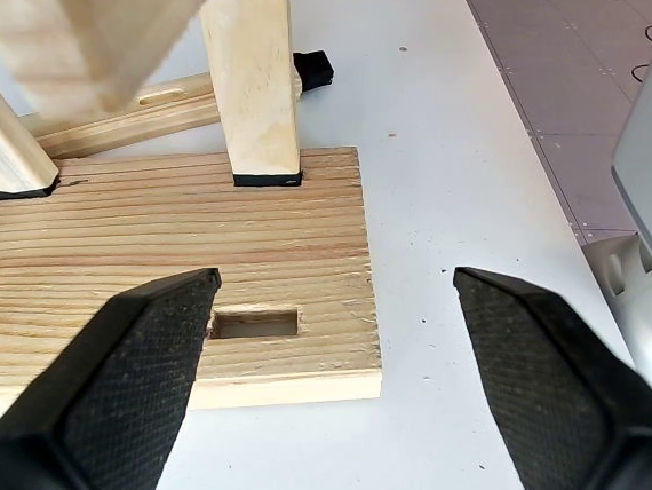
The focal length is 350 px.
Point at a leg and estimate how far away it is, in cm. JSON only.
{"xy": [245, 14], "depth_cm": 14.4}
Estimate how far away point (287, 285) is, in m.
0.161
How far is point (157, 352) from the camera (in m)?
0.067
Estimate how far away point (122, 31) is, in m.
0.065
